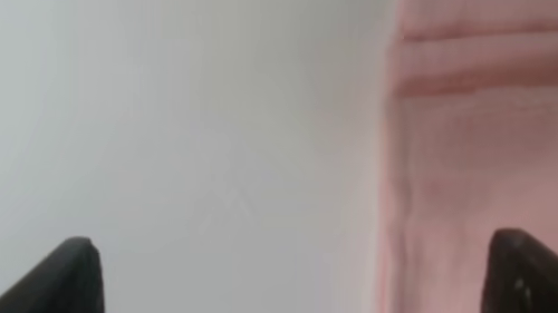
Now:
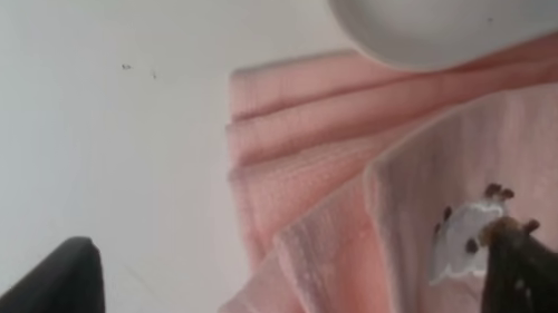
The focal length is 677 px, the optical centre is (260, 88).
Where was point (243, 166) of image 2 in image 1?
[400, 96]
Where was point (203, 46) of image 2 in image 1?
out of view
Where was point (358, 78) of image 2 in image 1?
out of view
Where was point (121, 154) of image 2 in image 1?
[260, 54]
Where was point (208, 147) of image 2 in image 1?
[362, 66]
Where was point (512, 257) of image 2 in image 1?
on the gripper
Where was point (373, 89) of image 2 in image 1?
out of view
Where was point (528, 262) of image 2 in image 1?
on the gripper
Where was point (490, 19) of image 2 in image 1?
out of view
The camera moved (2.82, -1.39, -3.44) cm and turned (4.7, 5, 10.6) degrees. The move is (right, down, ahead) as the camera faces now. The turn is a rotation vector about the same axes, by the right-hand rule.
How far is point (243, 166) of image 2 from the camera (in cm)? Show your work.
In image 1: (400, 96)
Lens distortion: small
Without the rotation = (400, 96) rotated by (-4.7, -5, -10.6) degrees = (344, 131)
Parallax in x = 344 - 243 = 101 px
Pixels from centre = 344 - 260 = 84 px
Depth = (focal length · move right - pixels from centre · move ahead) / parallax = (677 · 2.82 - 84 · (-3.44)) / 101 = (1909.14 - (-288.96)) / 101 = 2198.1 / 101 = 21.8 cm
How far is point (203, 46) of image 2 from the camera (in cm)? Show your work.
In image 1: out of view, so can't triangulate
Depth ≈ 21.3 cm
